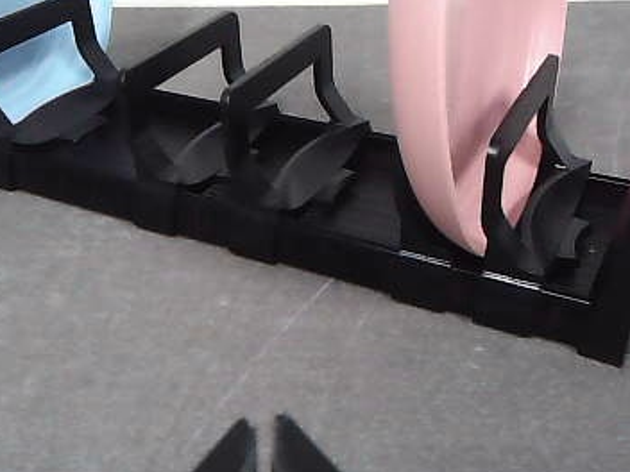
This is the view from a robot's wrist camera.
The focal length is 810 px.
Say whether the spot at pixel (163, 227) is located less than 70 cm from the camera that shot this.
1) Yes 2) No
1) Yes
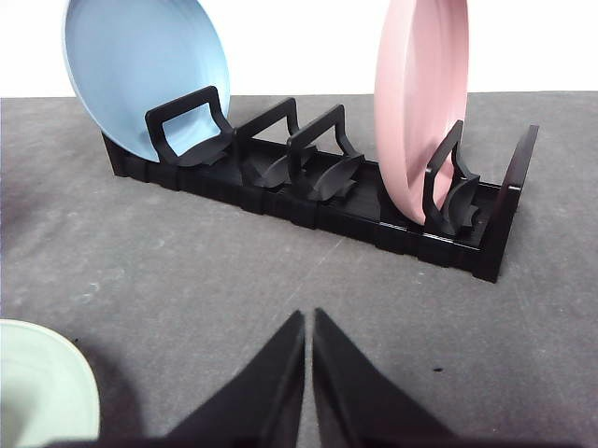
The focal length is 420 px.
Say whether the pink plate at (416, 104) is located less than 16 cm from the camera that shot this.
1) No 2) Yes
1) No
